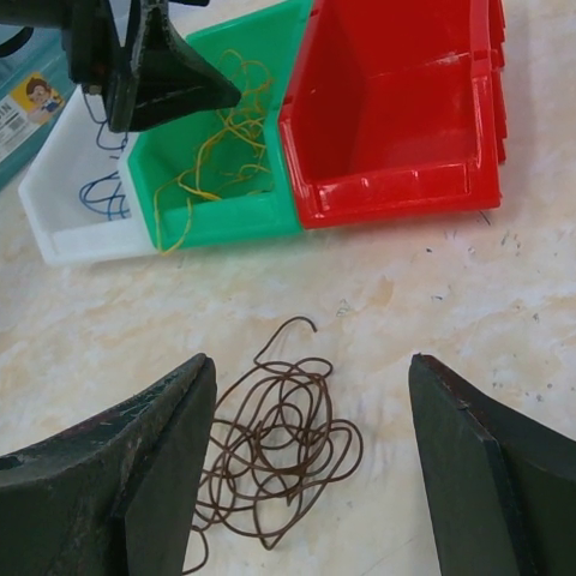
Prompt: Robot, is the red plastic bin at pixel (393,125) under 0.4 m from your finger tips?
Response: yes

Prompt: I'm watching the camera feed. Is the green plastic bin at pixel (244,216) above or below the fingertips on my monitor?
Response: In the image, the green plastic bin at pixel (244,216) is above the fingertips.

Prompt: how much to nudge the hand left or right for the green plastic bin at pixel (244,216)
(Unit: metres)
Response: For the green plastic bin at pixel (244,216): 0.05 m to the left.

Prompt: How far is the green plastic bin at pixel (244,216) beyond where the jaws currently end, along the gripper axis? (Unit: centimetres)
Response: Around 18 cm forward.

